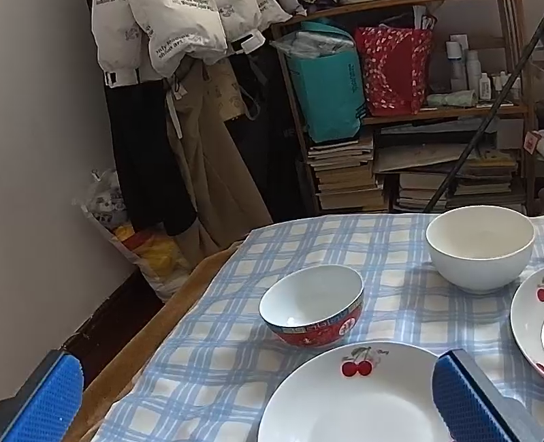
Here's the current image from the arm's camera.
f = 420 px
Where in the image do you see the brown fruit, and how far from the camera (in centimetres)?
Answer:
The camera can't see the brown fruit from here.
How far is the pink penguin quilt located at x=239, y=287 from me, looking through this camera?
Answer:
I can't see the pink penguin quilt here.
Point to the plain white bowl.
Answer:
x=478, y=247
